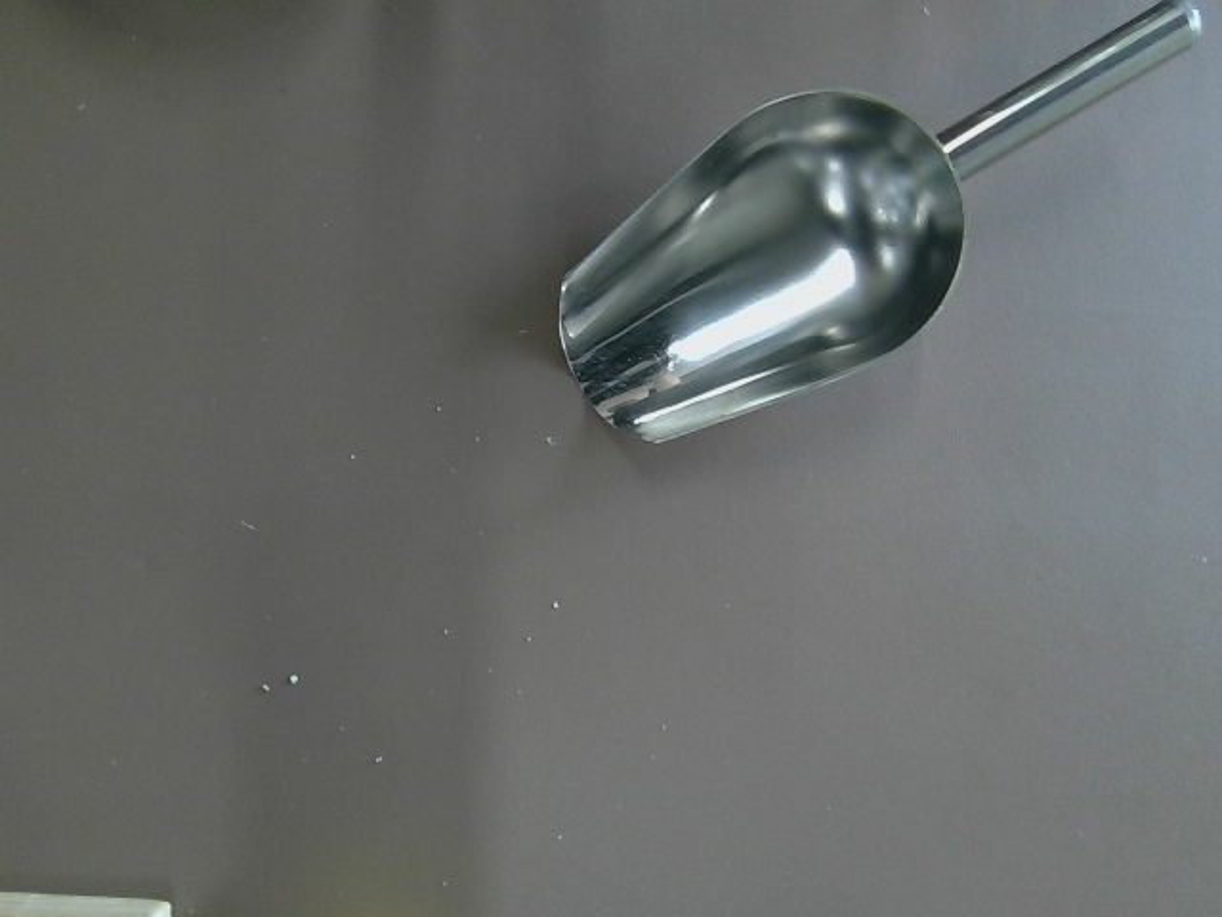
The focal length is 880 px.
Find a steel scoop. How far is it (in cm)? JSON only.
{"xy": [799, 249], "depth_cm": 30.9}
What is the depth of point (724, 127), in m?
0.34
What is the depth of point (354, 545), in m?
0.33
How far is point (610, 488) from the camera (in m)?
0.34
